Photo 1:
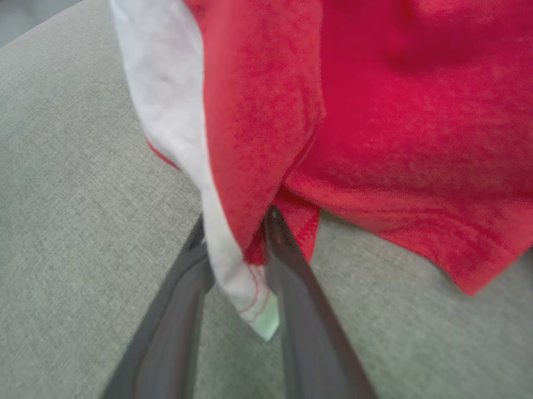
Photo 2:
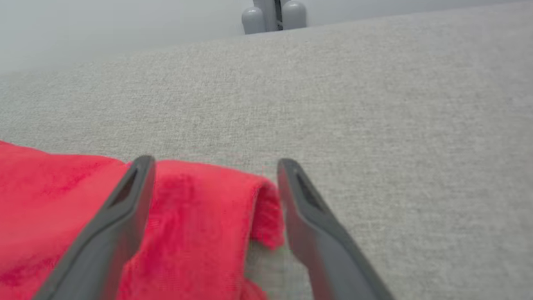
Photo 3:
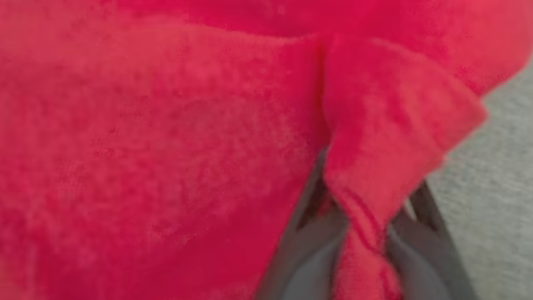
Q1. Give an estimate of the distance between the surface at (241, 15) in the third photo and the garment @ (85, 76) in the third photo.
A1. 42 mm

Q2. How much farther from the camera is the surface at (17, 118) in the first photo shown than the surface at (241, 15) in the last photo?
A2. 57 mm

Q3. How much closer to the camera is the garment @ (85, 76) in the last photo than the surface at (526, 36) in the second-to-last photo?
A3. 102 mm

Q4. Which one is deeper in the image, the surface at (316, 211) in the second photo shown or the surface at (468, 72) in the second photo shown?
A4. the surface at (468, 72) in the second photo shown

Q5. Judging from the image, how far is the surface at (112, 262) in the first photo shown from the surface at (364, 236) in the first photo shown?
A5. 112 mm

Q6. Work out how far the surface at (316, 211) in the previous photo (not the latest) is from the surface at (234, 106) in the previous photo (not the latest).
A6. 151 mm

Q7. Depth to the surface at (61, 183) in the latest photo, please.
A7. 133 mm

